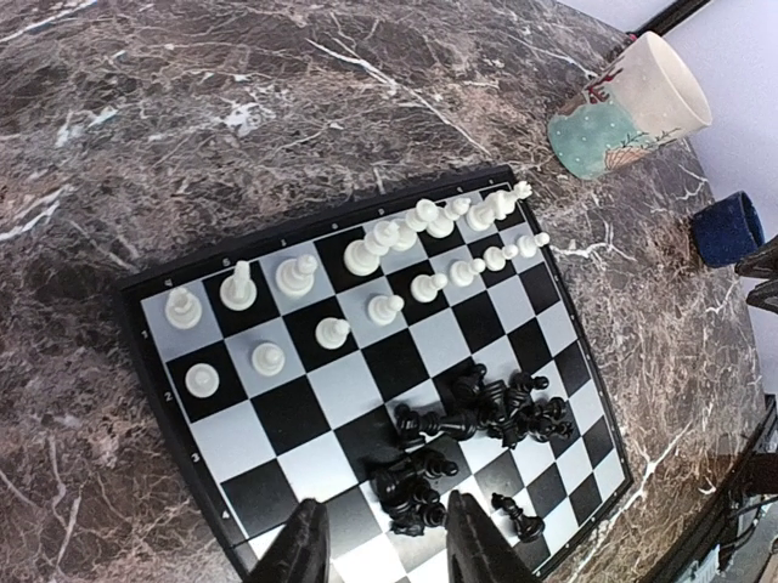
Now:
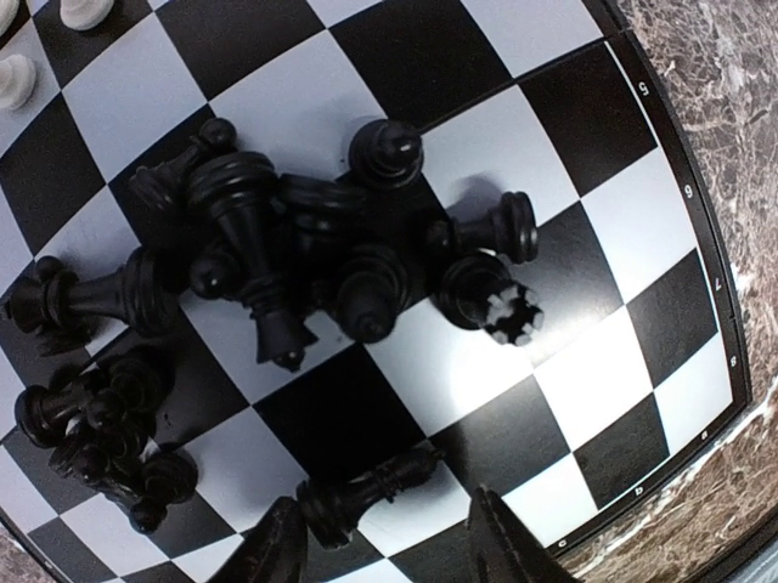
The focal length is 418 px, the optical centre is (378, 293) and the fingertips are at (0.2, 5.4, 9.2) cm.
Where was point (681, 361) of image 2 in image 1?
[602, 458]
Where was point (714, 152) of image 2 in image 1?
[608, 375]
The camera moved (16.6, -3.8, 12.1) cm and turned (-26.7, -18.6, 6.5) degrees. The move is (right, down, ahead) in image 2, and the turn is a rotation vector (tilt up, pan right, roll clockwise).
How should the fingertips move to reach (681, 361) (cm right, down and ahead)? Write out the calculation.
In image 1: (602, 458)
Lens distortion: too large to triangulate
Depth by eye ~ 10.4 cm
Right of the camera ~ 9.3 cm
Down from the camera ~ 2.1 cm
From the fingertips = (right, down, depth) - fingertips = (9.3, 2.1, 10.4) - (0.2, 5.4, 9.2) = (9.1, -3.3, 1.2) cm
Between the fingers? no
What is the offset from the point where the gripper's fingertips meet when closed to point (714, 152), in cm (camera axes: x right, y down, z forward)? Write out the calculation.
In image 1: (608, 375)
Lens distortion: too large to triangulate
Depth by eye ~ 10.8 cm
Right of the camera ~ 11.8 cm
Down from the camera ~ -5.0 cm
From the fingertips = (right, down, depth) - fingertips = (11.8, -5.0, 10.8) - (0.2, 5.4, 9.2) = (11.6, -10.4, 1.6) cm
Between the fingers? no
